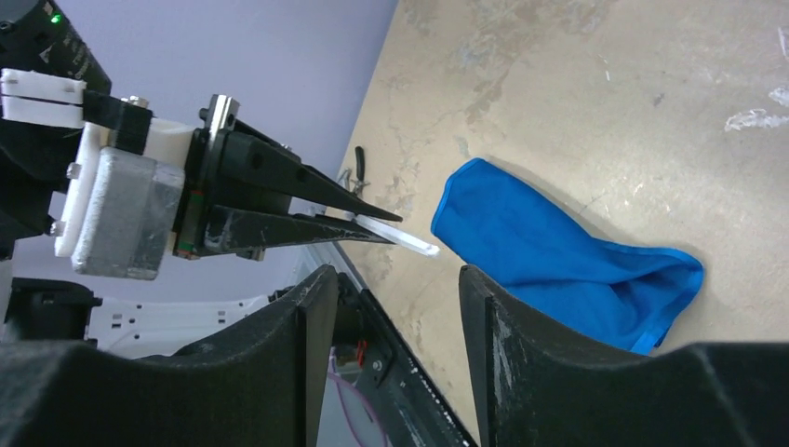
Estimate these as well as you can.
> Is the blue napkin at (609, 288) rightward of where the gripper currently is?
Yep
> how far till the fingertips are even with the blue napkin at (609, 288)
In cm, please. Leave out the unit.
7.0
